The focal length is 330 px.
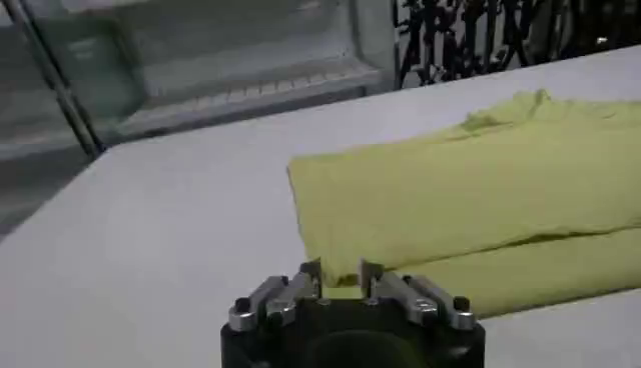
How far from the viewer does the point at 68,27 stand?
0.95 metres

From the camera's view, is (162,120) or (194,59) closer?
(162,120)

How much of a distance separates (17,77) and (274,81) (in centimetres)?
95.9

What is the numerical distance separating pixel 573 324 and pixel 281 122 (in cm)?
53.2

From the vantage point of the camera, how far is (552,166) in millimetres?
360

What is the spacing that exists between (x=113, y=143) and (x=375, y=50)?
0.92 metres

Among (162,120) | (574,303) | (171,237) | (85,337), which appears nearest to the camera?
(574,303)

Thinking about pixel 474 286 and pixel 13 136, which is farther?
pixel 13 136

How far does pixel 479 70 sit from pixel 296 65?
2.407ft

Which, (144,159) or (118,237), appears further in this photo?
(144,159)

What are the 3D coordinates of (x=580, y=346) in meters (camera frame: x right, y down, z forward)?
(0.155, 0.095, 0.197)

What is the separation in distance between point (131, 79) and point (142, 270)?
48.07 inches

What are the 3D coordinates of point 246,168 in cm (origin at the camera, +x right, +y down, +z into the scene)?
(-11.0, -2.9, 48.6)

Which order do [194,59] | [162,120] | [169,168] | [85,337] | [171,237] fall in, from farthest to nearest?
[194,59] > [162,120] > [169,168] > [171,237] > [85,337]

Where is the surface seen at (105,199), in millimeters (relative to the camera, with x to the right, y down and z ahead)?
(-312, 16, 474)

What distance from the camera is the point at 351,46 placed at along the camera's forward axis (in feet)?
4.59

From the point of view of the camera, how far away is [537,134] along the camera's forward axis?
429 millimetres

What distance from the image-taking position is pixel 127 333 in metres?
0.26

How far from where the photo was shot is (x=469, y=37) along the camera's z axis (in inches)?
49.50

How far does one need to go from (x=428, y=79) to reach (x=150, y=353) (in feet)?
4.08

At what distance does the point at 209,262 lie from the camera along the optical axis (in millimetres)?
319

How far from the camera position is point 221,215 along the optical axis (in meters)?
0.39

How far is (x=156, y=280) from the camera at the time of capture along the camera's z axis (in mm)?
308
